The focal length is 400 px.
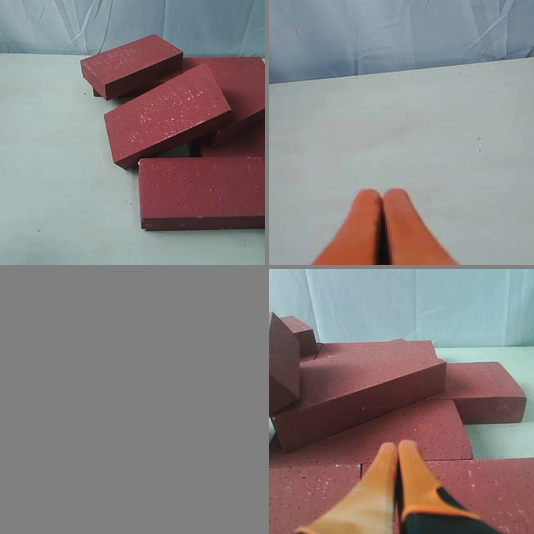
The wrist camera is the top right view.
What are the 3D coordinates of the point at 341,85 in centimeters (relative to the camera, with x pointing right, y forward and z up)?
(-10.5, 68.6, 8.1)

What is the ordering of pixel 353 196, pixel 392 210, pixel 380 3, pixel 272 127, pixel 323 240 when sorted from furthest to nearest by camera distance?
pixel 380 3 > pixel 272 127 > pixel 353 196 > pixel 323 240 > pixel 392 210

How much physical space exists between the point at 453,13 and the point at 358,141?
0.969 feet

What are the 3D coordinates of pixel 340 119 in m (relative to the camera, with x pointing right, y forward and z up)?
(-0.090, 0.584, 0.020)

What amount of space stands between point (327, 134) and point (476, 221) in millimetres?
252

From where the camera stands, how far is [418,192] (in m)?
0.426

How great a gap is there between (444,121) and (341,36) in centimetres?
27.6

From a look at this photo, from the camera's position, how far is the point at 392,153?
1.617 ft

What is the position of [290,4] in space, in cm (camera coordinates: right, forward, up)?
(-19.2, 67.7, 22.2)

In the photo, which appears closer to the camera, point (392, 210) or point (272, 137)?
point (392, 210)

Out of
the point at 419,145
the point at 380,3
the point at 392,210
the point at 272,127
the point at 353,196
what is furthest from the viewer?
the point at 380,3

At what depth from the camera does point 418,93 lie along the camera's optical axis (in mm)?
626

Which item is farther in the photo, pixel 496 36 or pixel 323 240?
pixel 496 36

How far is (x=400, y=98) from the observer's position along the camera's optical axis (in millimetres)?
619

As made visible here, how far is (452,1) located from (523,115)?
24.2cm

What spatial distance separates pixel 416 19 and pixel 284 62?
260 mm

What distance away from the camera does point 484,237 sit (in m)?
0.368

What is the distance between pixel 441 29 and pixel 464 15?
45mm

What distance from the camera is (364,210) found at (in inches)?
3.97

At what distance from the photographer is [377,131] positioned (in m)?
0.539

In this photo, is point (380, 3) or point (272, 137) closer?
point (272, 137)

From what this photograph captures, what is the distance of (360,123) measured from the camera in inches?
22.28

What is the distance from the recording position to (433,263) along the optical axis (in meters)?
0.079
